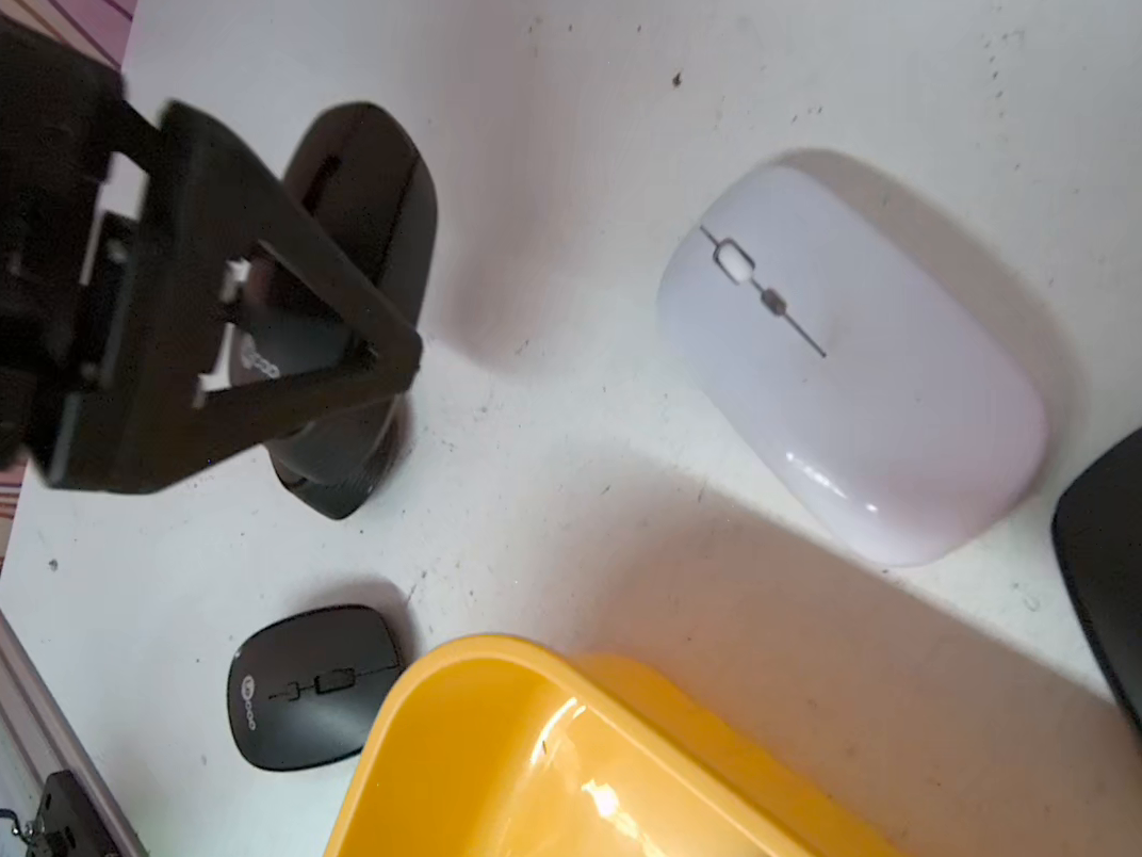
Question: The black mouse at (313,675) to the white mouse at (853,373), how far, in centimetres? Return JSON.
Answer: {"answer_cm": 22.2}

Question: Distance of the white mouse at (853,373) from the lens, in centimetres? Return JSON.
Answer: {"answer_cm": 18.4}

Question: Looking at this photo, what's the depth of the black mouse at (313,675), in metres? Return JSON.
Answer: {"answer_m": 0.282}

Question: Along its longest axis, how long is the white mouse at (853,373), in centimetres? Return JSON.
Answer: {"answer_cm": 11.2}

